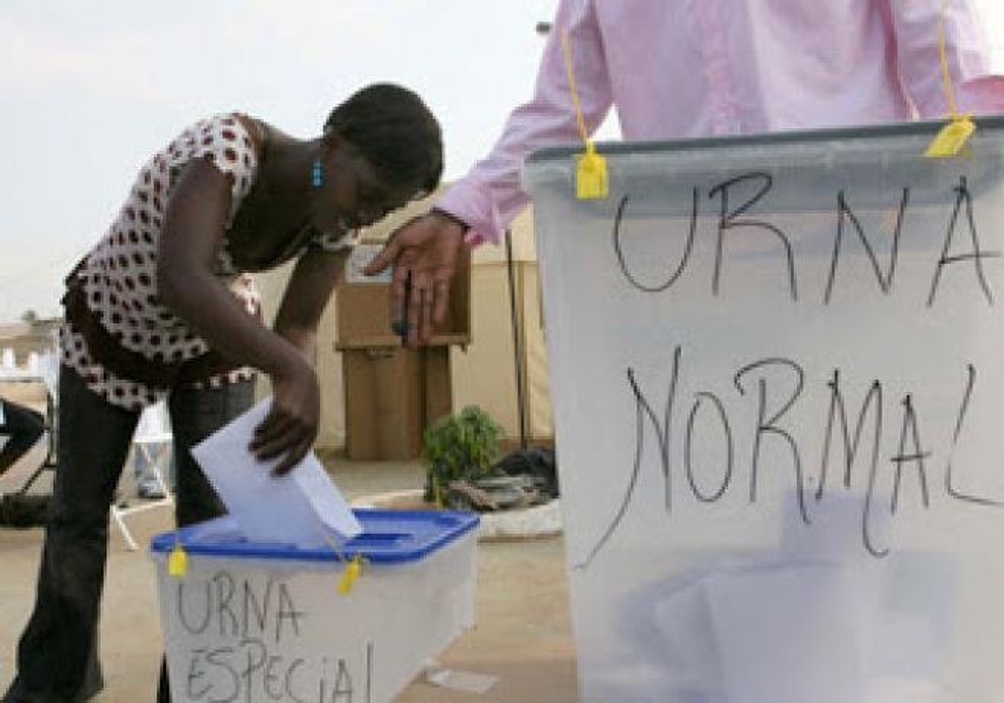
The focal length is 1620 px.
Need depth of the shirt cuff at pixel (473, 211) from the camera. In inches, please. Approx. 92.5 in
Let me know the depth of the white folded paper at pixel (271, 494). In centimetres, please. Approx. 233.9 cm
